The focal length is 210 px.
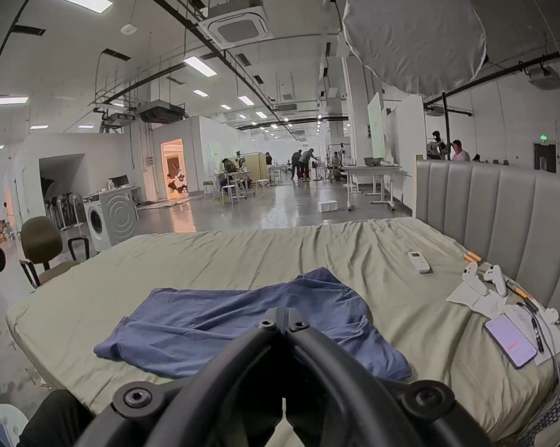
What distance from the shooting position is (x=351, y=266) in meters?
0.70

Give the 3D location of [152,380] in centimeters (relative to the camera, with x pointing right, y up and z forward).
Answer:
(-25.6, -31.6, 29.5)

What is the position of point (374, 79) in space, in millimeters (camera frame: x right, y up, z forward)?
(2822, 4329, 4977)

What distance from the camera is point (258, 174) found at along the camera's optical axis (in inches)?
294.16

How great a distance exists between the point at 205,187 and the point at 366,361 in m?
6.98

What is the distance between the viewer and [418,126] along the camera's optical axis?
2.25m

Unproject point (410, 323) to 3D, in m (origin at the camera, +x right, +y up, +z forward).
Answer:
(0.301, -0.236, 0.396)

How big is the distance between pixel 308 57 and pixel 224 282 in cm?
835.1

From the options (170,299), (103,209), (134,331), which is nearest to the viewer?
(134,331)

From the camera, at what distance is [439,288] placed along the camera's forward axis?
486mm

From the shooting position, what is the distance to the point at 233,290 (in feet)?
2.03

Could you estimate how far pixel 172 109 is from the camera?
6124mm

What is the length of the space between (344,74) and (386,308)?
699.1 cm

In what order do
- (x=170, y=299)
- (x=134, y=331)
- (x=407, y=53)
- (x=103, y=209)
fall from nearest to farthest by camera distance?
(x=134, y=331)
(x=170, y=299)
(x=407, y=53)
(x=103, y=209)

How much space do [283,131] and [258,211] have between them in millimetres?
4720

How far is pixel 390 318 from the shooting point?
0.43 metres

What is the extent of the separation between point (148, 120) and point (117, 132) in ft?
5.25

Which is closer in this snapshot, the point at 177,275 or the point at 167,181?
the point at 177,275

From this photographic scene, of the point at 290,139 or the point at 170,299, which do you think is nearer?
the point at 170,299

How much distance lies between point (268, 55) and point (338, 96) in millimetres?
2993

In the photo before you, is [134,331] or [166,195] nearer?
[134,331]

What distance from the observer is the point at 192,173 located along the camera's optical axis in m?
7.20

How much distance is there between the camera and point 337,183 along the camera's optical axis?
271.36 inches
